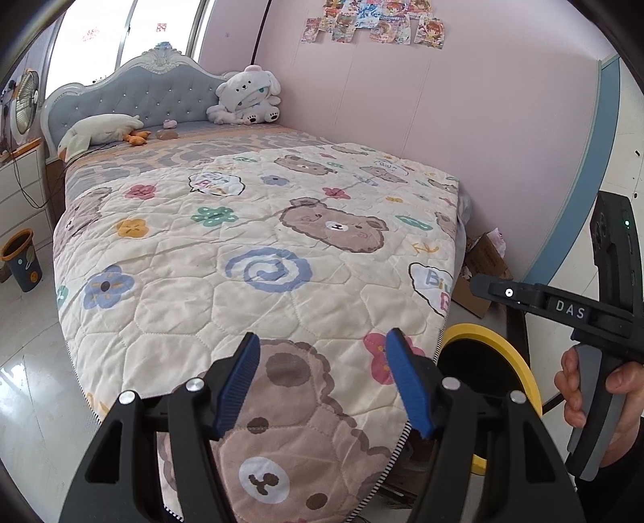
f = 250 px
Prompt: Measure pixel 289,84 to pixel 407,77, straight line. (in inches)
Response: Approx. 43.0 inches

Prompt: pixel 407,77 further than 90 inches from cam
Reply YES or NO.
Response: NO

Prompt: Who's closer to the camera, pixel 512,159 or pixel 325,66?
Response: Pixel 512,159

